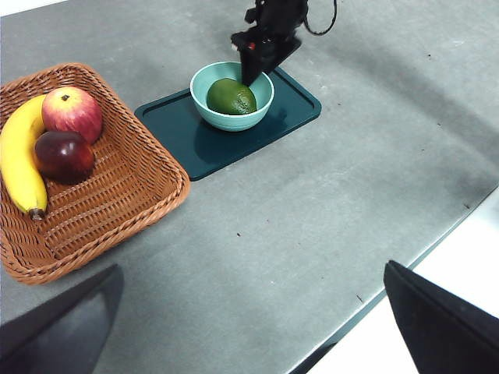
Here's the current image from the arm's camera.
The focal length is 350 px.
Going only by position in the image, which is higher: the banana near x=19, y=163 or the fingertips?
The banana near x=19, y=163.

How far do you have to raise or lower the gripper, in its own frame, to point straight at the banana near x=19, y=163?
4.7 cm down.

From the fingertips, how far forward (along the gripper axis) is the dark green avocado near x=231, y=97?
Approx. 41.0 cm.

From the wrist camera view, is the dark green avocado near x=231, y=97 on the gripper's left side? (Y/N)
Y

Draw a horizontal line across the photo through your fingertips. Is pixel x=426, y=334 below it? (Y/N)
Y.

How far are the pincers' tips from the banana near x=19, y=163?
roughly 40.1 cm

